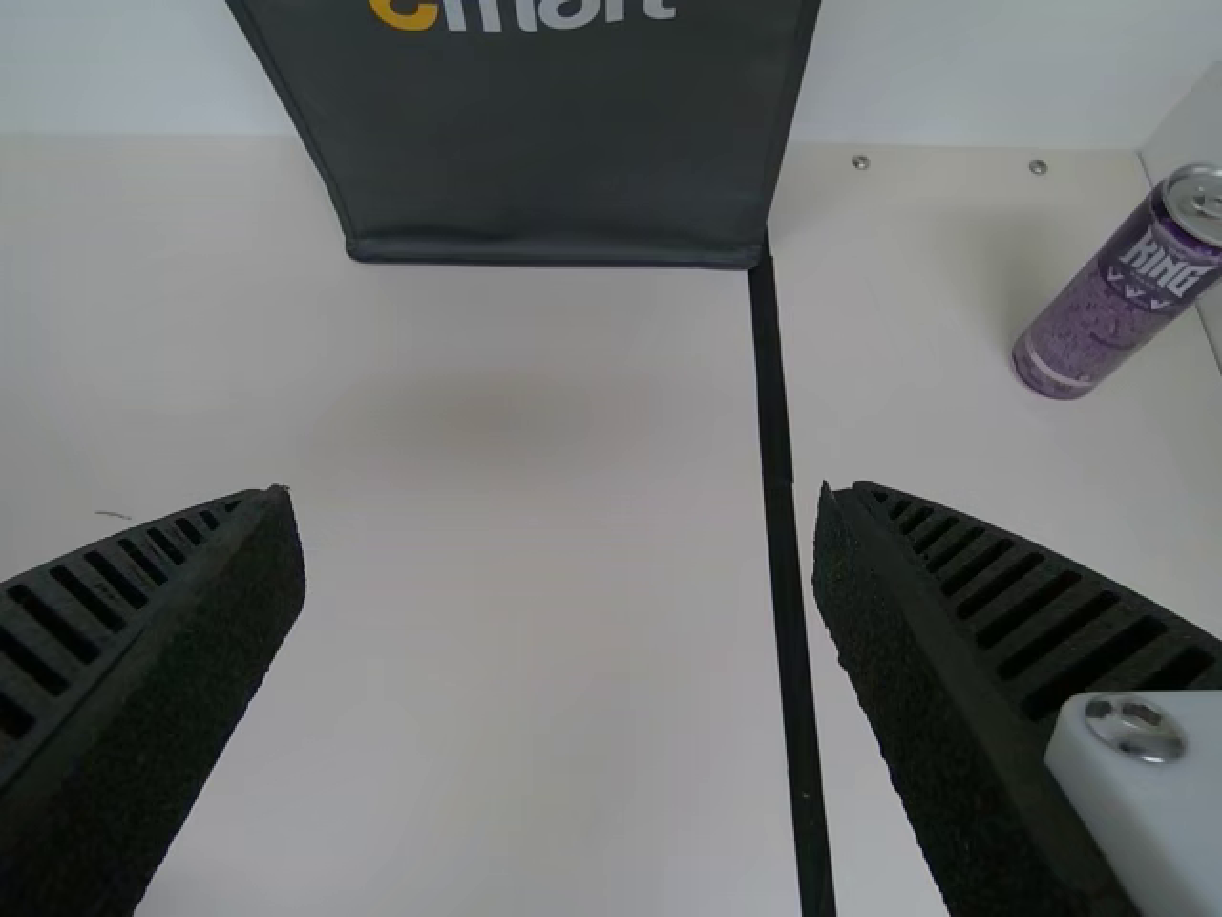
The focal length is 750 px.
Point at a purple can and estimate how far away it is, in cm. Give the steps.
Pixel: (1125, 287)
Edges: (1097, 252), (1172, 320)
Apparent span = sqrt((1172 - 1097)**2 + (320 - 252)**2) = 101 px
Physical span ~ 5.5 cm
Distance = focal length * physical span / apparent span = 750 * 5.5 / 101 = 40.8 cm
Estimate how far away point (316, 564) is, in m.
0.447
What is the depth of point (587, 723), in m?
0.412
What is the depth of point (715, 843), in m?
0.388
